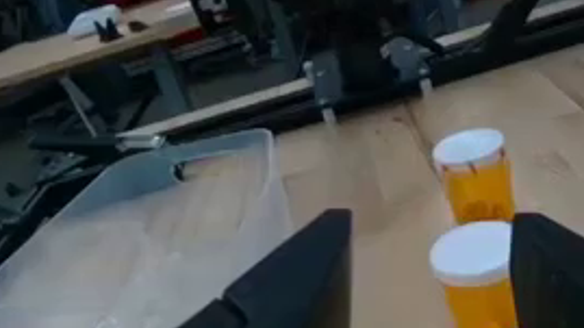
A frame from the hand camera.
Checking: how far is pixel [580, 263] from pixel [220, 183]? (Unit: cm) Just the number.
59.8
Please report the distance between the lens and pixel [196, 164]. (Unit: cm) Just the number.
67.9
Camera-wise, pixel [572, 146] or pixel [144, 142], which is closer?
pixel [572, 146]
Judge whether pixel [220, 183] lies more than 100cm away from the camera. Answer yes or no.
No
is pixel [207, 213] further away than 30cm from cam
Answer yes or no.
Yes
